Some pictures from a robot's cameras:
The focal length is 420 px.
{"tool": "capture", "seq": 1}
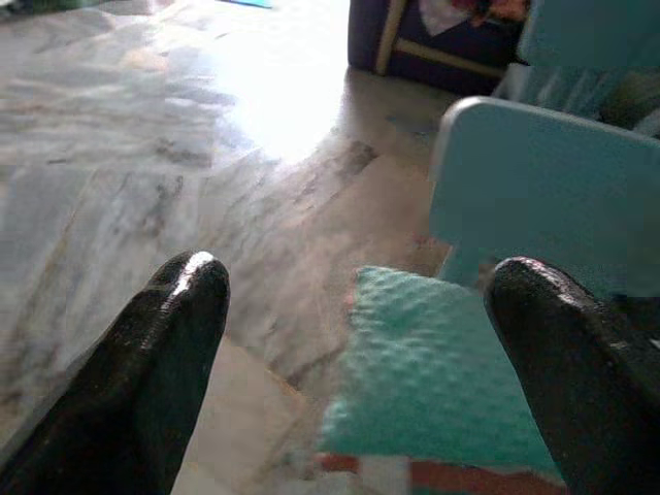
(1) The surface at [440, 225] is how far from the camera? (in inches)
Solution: 22.2
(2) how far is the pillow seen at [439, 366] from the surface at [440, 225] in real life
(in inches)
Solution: 7.6
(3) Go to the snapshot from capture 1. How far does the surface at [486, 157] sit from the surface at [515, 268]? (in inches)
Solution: 17.4
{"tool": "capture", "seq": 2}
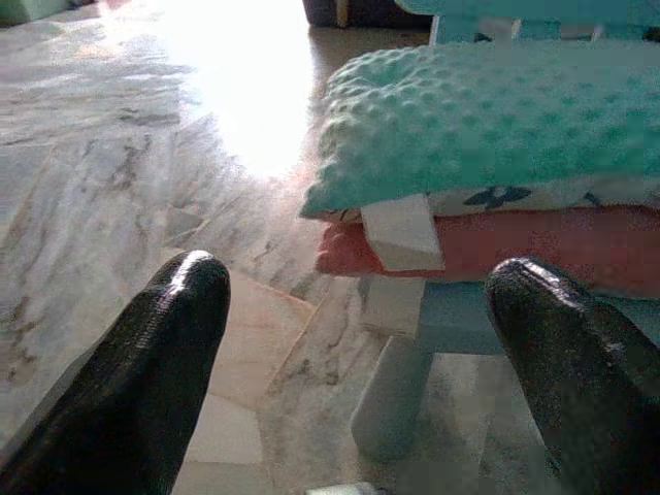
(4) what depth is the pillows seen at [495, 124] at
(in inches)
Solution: 12.1
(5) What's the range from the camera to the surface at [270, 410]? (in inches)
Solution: 25.2
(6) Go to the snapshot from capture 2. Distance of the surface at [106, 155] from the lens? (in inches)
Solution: 44.0
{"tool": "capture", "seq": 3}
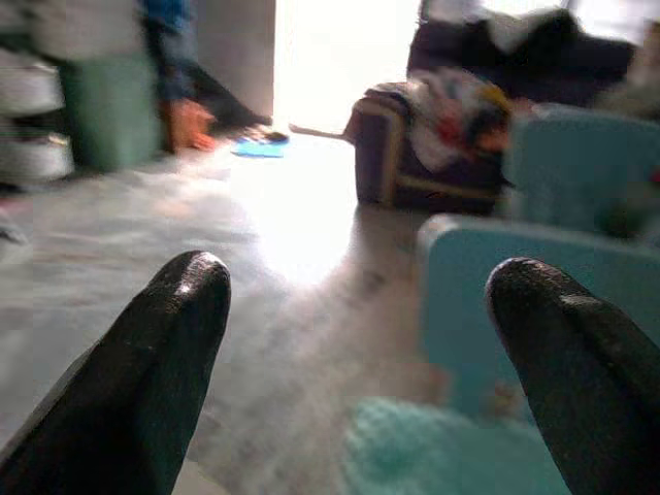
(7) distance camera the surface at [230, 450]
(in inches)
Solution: 36.1
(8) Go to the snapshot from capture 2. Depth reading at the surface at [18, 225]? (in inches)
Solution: 36.1
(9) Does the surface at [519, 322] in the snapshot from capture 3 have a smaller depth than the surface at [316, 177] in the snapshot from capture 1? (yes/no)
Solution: Yes.
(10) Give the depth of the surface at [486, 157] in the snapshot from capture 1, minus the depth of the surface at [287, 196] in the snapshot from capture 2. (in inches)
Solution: -19.8
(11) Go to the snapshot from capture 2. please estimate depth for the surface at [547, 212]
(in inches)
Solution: 13.1
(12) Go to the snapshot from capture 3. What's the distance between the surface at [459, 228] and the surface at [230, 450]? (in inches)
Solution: 29.0
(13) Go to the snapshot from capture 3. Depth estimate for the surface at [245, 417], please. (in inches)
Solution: 39.0
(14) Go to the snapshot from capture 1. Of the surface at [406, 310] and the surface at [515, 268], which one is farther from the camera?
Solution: surface at [406, 310]
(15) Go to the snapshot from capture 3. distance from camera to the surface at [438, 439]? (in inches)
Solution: 18.2
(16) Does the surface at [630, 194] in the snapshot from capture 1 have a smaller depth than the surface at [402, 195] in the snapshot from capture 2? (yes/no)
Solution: No.
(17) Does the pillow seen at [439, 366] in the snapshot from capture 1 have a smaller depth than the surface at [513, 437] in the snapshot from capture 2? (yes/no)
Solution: Yes.
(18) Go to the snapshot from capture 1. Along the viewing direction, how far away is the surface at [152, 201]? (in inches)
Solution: 46.7
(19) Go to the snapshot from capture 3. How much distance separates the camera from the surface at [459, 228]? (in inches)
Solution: 19.1
